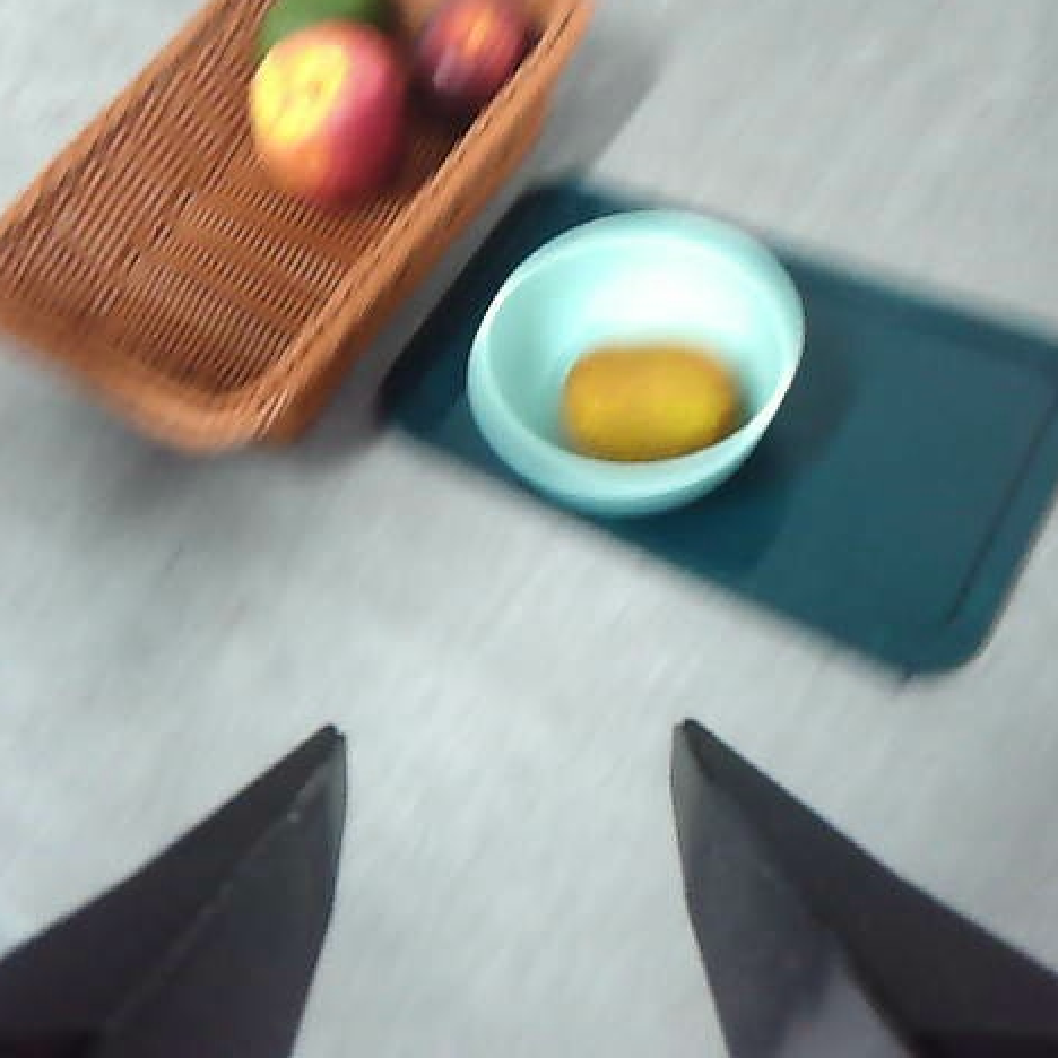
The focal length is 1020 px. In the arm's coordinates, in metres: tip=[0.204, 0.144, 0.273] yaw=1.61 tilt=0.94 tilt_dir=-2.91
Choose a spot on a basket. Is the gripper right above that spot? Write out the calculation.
Basket: at (224, 267)
Going straight down, the gripper lands at: (687, 995)
Gap right in the image ~ -0.200 m
Gap up in the image ~ 0.330 m
Image right, in the arm's axes = (cos(yaw), sin(yaw)) = (cos(1.61), sin(1.61)) = (-0.039, 0.999)
Image up, in the arm's axes = (-sin(yaw), cos(yaw)) = (-0.999, -0.039)
Move = gap right * image right + gap up * image up = -0.200 * (-0.039, 0.999) + 0.330 * (-0.999, -0.039) = (-0.322, -0.213) m
New position = tip + move = (0.204, 0.144) + (-0.322, -0.213) = (-0.118, -0.069) m
Distance to move = sqrt((-0.322)**2 + (-0.213)**2) = 0.386 m
Lined up (within 0.02 m)? 0.386 >= 0.02, so no
